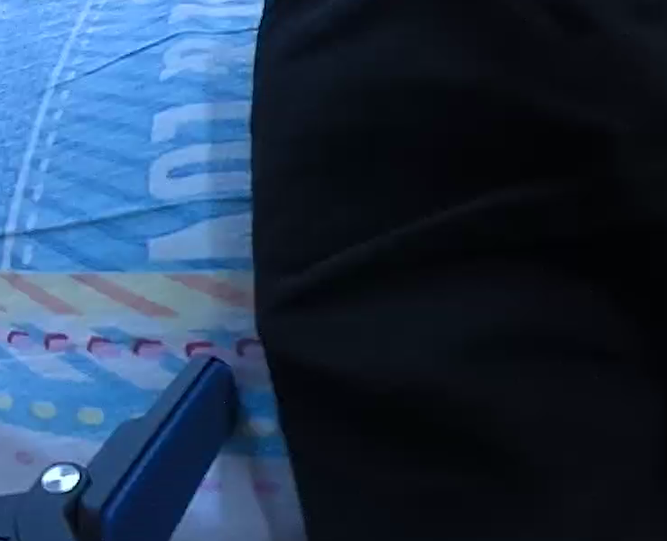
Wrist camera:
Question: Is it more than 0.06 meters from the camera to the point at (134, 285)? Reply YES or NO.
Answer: YES.

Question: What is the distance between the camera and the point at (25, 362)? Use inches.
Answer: 5.0

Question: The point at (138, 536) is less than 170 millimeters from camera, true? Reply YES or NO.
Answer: YES.

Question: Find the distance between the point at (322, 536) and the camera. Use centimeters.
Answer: 9.8

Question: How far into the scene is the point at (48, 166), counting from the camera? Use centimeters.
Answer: 16.1

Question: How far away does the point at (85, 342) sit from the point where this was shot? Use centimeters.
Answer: 12.8

